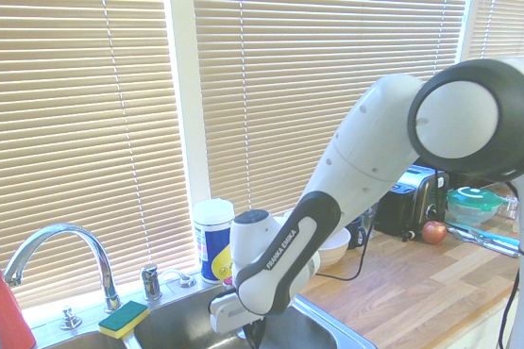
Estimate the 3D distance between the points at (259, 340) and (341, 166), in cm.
50.9
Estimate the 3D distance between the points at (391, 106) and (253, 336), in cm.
58.1
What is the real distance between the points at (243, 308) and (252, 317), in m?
0.037
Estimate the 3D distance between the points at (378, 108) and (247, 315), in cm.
50.2
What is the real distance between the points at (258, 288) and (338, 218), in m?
0.174
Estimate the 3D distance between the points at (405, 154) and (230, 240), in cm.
35.6
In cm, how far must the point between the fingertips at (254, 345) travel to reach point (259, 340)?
2.6
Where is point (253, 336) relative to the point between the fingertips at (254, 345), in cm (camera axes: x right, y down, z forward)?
-0.4, -3.2, -3.4
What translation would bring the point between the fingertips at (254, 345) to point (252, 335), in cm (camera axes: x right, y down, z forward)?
-0.6, -3.5, -3.7
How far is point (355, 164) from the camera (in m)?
0.481
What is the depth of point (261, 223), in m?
0.679
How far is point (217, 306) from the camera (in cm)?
75.5
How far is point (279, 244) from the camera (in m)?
0.552
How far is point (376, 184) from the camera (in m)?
0.489
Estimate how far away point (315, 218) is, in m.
0.508
